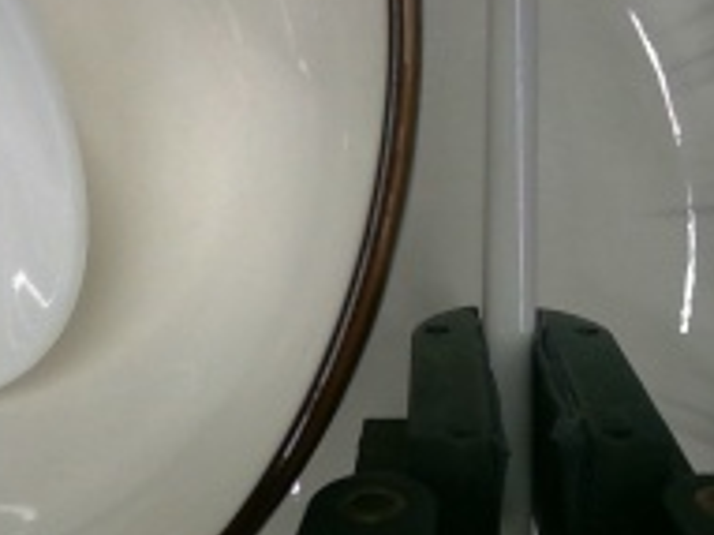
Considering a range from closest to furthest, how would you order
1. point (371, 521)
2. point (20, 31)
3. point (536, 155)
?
1. point (371, 521)
2. point (20, 31)
3. point (536, 155)

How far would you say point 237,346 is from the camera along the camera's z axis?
0.110 m

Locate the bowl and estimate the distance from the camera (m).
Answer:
(207,162), 0.113 m

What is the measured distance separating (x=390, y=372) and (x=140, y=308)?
0.035 meters

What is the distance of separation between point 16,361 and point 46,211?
2.0cm

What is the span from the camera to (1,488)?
11.1cm

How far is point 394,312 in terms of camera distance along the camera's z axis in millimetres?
108

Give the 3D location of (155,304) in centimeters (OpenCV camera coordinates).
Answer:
(-2.7, 0.5, 11.3)

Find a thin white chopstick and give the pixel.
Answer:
(506, 106)

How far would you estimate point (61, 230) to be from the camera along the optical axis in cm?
10.4

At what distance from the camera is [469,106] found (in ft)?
0.374

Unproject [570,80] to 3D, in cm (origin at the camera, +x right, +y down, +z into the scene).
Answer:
(3.1, -2.7, 11.8)

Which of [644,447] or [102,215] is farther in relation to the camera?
[102,215]

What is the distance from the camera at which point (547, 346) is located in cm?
9.3

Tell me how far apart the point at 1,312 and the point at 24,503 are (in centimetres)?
2.6

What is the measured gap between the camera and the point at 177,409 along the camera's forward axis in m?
0.111

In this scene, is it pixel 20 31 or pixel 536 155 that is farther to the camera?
pixel 536 155

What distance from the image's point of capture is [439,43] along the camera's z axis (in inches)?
4.28
